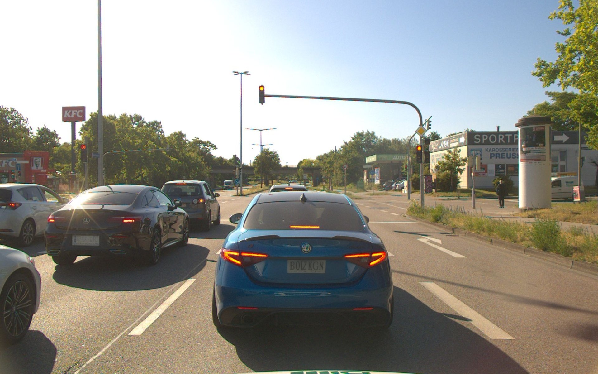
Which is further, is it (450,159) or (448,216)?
(450,159)

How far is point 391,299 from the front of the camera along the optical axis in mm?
4617

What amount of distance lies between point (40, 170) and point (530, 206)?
67.0 m

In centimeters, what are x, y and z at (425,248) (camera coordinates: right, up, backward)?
(302, -152, -1248)

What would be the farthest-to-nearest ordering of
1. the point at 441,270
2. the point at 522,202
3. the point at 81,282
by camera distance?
1. the point at 522,202
2. the point at 441,270
3. the point at 81,282

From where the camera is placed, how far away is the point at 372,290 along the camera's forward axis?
4534 millimetres

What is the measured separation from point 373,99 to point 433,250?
13762mm

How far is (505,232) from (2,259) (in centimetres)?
1191

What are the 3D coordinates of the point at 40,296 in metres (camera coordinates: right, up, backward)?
(-2.68, -1.09, -5.11)

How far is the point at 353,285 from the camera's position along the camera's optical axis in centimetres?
452

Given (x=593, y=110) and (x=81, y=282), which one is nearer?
(x=81, y=282)

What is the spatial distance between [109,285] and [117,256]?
0.78 m

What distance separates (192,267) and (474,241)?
8.54 m

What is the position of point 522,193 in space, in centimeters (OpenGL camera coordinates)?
(998, -40, -2292)

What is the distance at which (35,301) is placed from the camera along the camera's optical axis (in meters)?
5.03

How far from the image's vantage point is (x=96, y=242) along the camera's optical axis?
8.44 meters

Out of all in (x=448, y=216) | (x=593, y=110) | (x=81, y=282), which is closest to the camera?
(x=81, y=282)

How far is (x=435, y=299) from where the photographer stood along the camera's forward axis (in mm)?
6766

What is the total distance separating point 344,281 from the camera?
4.58 meters

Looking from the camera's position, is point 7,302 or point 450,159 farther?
point 450,159

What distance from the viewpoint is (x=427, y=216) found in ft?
70.1

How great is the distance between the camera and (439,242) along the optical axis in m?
14.0

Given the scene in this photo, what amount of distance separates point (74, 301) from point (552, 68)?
80.2 ft
